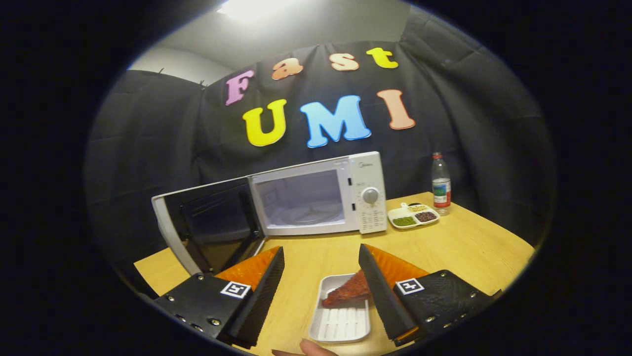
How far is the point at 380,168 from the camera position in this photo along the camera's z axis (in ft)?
1.201

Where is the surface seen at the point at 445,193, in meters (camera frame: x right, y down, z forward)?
(0.367, 0.029, 0.378)

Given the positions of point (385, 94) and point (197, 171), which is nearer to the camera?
point (385, 94)

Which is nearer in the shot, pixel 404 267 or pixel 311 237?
pixel 404 267

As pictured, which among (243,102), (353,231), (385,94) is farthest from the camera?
(243,102)

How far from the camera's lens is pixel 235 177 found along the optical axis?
3.002 feet

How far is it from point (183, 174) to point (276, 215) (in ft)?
2.874

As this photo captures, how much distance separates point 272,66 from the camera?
0.849 m

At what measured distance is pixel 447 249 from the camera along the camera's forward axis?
232 millimetres

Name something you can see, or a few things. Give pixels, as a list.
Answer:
- white microwave (316, 198)
- wooden table (469, 247)
- clear water bottle (441, 184)
- white ribbed tray (340, 311)

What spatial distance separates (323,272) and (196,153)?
3.924 feet

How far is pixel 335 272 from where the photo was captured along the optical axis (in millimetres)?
271

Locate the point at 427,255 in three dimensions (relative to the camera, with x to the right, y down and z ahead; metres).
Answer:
(0.213, 0.163, 0.244)

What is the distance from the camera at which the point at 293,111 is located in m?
0.842

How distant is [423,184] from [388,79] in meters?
0.748

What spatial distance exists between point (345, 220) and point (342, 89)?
83.1cm

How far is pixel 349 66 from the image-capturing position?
76.3 cm

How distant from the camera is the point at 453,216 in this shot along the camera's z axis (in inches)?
13.86
